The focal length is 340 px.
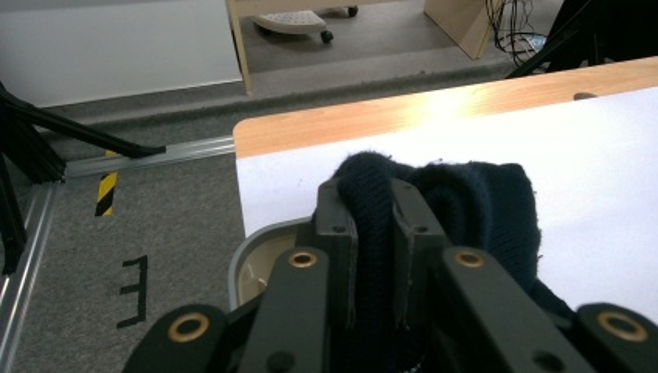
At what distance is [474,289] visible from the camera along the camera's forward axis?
6.3 cm

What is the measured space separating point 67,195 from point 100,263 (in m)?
0.324

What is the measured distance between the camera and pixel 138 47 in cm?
121.9

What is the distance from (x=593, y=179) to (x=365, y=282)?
1.428 feet

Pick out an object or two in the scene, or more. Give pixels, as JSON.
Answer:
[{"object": "garment", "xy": [472, 210]}]

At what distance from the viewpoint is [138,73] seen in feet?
4.231

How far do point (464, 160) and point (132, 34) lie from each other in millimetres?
1261

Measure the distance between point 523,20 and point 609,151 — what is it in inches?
65.43

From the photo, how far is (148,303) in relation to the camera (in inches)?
35.69

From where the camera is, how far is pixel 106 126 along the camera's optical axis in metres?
1.329

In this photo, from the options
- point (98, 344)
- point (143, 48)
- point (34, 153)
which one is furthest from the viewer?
point (143, 48)

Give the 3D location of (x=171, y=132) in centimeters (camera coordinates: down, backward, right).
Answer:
(-21.2, -132.1, -62.2)

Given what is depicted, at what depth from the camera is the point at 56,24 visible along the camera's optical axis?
109.5 cm

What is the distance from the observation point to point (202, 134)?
132.4cm

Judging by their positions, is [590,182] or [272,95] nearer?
[590,182]

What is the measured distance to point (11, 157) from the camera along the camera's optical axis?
3.375 feet

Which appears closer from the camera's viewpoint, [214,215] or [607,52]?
[214,215]

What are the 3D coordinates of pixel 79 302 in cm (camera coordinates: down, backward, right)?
(31.2, -90.3, -67.5)
